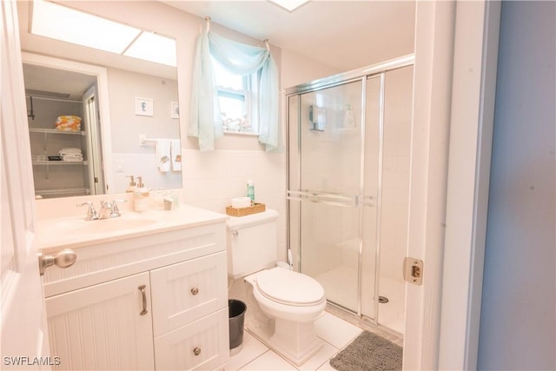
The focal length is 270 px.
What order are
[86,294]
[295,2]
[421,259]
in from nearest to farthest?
[421,259] < [86,294] < [295,2]

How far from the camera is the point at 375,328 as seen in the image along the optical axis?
1896 mm

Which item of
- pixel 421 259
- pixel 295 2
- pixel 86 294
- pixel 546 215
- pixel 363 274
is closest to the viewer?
pixel 546 215

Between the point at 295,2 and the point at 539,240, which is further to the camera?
the point at 295,2

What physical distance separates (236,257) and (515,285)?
58.9 inches

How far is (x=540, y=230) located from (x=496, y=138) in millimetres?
163

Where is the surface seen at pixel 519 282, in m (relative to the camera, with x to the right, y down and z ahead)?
(0.41, 0.17, 0.46)

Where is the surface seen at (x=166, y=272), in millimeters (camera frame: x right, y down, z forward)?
(-510, 397, 1229)

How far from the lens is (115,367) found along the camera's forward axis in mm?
1116

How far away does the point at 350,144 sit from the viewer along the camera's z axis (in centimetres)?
209

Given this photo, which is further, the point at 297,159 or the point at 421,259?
the point at 297,159

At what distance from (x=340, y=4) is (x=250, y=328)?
88.1 inches

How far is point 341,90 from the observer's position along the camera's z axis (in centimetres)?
207

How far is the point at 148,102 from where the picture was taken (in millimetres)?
1654

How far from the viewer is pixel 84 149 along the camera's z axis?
1.47 m

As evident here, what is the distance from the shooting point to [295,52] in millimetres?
2383

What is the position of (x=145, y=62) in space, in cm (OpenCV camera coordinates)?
(-81, -75, 164)

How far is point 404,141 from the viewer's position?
6.97 feet

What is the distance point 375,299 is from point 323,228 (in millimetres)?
671

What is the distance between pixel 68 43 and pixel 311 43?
1.66 metres

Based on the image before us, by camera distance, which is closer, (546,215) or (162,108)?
(546,215)

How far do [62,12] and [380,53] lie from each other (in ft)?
7.61

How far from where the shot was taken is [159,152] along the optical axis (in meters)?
1.70
